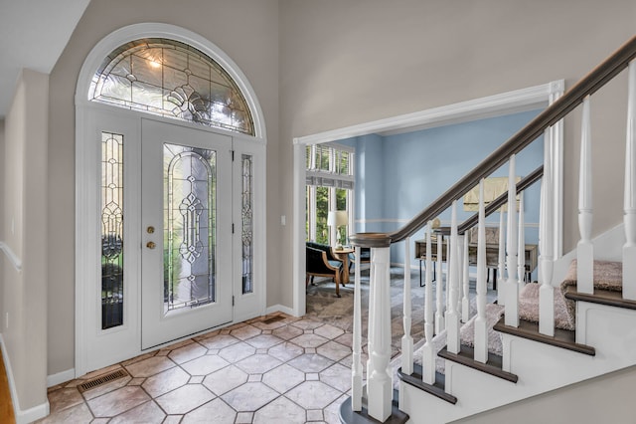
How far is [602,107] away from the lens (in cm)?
206

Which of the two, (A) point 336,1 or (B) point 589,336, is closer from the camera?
(B) point 589,336

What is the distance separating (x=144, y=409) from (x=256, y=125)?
9.61 ft

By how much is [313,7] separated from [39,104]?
2.93 meters

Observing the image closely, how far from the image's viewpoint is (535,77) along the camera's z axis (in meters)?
2.32

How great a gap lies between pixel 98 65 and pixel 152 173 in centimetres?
95

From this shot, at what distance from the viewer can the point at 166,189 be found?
3049 millimetres

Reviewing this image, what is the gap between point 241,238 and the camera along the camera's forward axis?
3.68 metres

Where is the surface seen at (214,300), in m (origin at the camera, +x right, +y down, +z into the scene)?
(-1.11, 0.94, 3.42)

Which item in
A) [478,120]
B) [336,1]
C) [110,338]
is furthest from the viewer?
[478,120]

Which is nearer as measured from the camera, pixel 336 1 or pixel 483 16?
pixel 483 16

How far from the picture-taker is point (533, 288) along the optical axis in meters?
2.12

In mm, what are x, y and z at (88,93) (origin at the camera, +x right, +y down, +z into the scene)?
(-1862, -966, 2611)

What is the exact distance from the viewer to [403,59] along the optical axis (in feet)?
9.73

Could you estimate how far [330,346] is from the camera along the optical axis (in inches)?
119

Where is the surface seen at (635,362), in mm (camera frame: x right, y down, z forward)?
(1112, 527, 1125)

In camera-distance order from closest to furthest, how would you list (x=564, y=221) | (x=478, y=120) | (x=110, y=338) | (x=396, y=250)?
(x=564, y=221) < (x=110, y=338) < (x=478, y=120) < (x=396, y=250)

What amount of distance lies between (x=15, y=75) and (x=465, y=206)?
6.35m

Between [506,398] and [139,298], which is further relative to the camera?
[139,298]

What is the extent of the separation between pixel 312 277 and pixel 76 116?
4.09 metres

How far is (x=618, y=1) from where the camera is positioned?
2037 mm

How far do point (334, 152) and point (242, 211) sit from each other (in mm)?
3300

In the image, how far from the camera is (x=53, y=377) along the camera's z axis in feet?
7.86
